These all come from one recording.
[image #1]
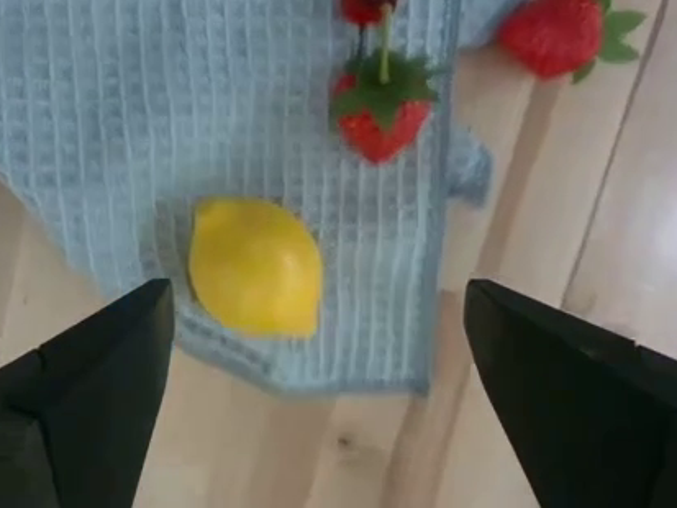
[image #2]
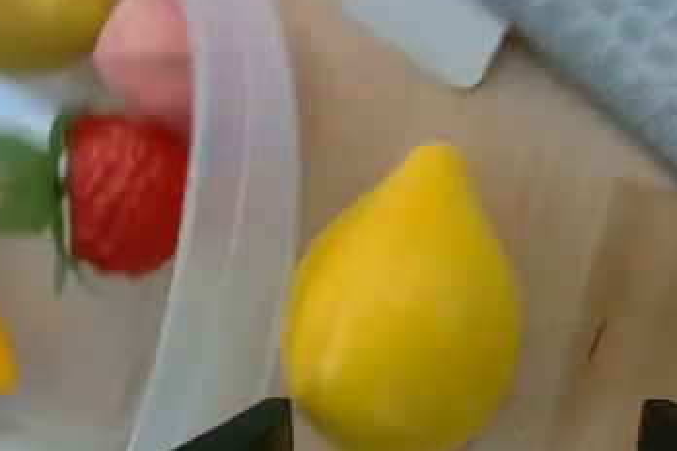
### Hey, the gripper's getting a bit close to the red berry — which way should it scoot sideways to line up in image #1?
right

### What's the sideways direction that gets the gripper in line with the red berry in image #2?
left

